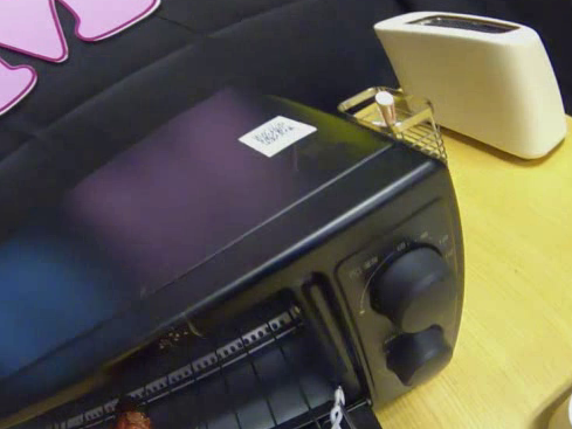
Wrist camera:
<question>From the camera's point of view, which is nearer: pixel (11, 219) or the white label at (276, 135)?
(a) the white label at (276, 135) (b) pixel (11, 219)</question>
<answer>a</answer>
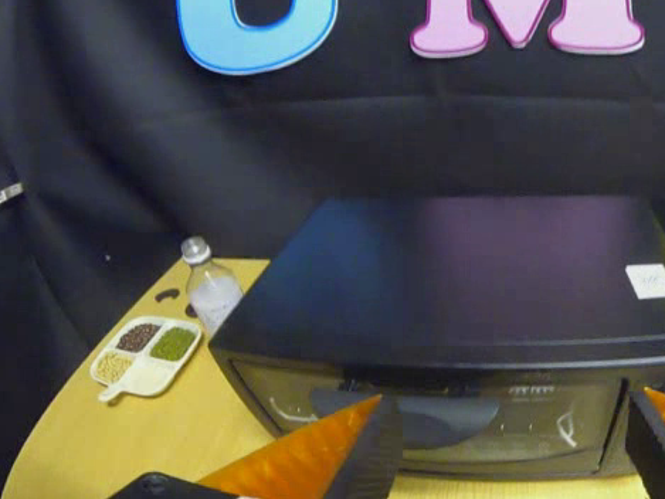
<question>From the camera's point of view, which is nearer: pixel (341, 228) or the bottle at (210, 282)?
(a) the bottle at (210, 282) (b) pixel (341, 228)</question>
<answer>b</answer>
